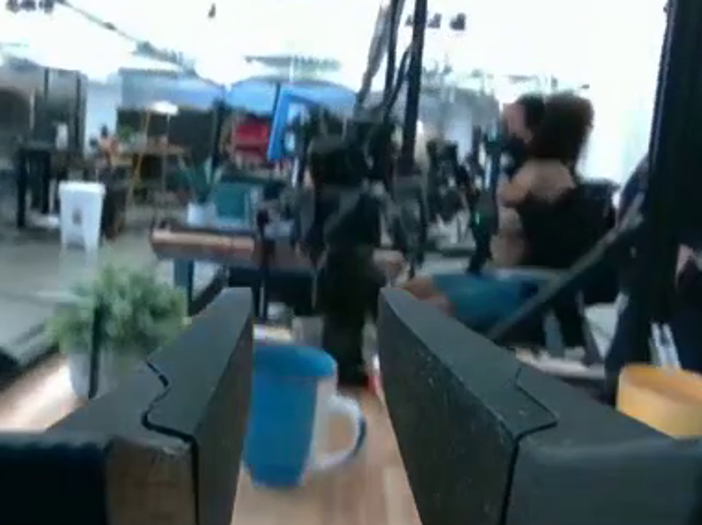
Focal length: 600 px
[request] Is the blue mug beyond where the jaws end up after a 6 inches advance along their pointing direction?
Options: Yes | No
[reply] Yes
